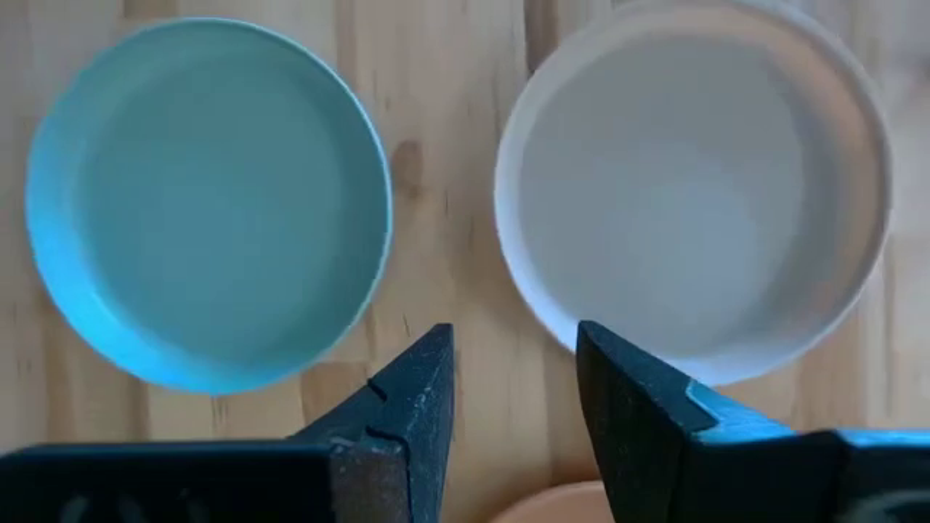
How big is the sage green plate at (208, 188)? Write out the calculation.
Actual span: about 18.6 cm
Edge pixels: (69, 86), (350, 326)
Span in the image = sqrt((350 - 69)^2 + (326 - 86)^2) = 370 px
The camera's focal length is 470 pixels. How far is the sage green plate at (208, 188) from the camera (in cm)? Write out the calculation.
Distance from the camera = focal length * actual span / span in the image = 470 * 18.6 / 370 = 23.6 cm
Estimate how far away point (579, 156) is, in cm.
24.2
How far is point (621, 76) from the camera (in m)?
0.238
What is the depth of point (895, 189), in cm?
23.7
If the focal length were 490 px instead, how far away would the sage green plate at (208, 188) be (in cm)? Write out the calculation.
Distance from the camera = focal length * actual span / span in the image = 490 * 18.6 / 370 = 24.6 cm
